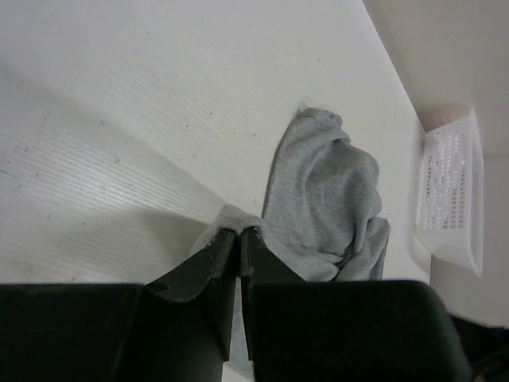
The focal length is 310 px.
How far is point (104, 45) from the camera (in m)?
0.201
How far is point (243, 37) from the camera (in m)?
0.296
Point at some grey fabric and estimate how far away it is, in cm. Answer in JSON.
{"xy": [319, 224], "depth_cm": 37.0}
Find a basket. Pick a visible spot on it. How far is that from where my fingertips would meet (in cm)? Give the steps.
Where the fingertips would meet: at (238, 230), depth ≈ 14.9 cm
Basket: at (449, 216), depth ≈ 64.9 cm
Ahead = object depth - fingertip depth = 64.9 - 14.9 = 50.0 cm
Right of the fingertips ≈ 43.0 cm
Down from the fingertips ≈ 2.9 cm
Total distance = sqrt(ahead^2 + right^2 + down^2) = sqrt(50.0^2 + 43.0^2 + 2.9^2) = 66.0 cm
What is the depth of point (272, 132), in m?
0.324
